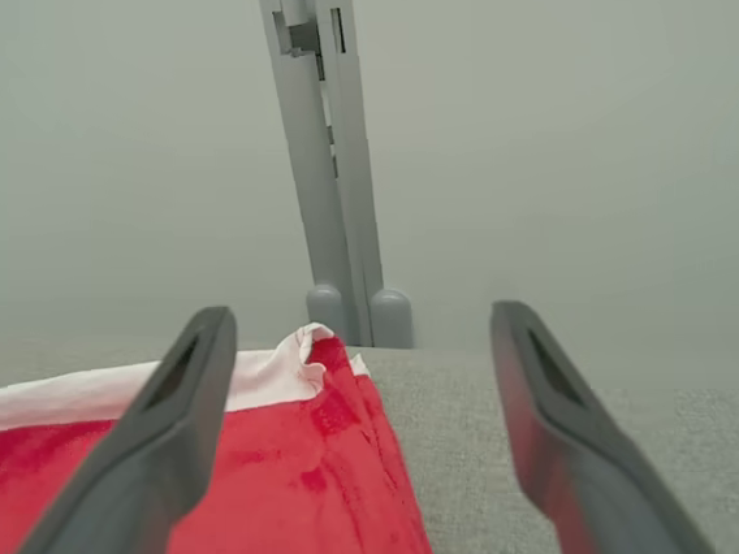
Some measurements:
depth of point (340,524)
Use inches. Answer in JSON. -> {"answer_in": 7.8}
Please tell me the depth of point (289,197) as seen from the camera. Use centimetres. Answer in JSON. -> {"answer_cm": 61.4}
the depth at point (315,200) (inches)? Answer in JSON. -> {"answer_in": 24.0}
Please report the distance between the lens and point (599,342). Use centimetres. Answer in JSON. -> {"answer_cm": 60.0}
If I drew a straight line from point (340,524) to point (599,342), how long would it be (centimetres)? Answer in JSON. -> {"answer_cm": 45.8}
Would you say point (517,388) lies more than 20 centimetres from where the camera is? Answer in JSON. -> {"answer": false}
